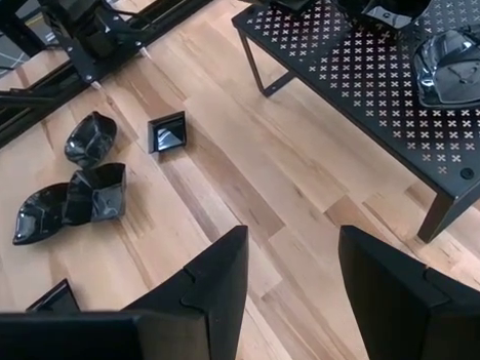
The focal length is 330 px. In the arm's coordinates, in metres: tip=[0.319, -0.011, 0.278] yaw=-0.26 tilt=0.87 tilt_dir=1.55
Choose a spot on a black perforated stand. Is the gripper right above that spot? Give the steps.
Black perforated stand: at (460, 148)
Spot straight below the gripper: (350, 316)
Offset right in the picture ≈ 0.108 m
Offset up in the picture ≈ 0.115 m
Picture right, in the arm's axes = (cos(yaw), sin(yaw)) = (cos(-0.26), sin(-0.26)) = (0.966, -0.257)
Picture up, in the arm's axes = (-sin(yaw), cos(yaw)) = (0.257, 0.966)
Move = offset right * picture right + offset up * picture up = 0.108 * (0.966, -0.257) + 0.115 * (0.257, 0.966) = (0.134, 0.083) m
Target = tip + move = (0.319, -0.011) + (0.134, 0.083) = (0.453, 0.072) m
Distance to move = sqrt(0.134^2 + 0.083^2) = 0.158 m
Lined up (within 0.02 m)? 0.158 >= 0.02, so no
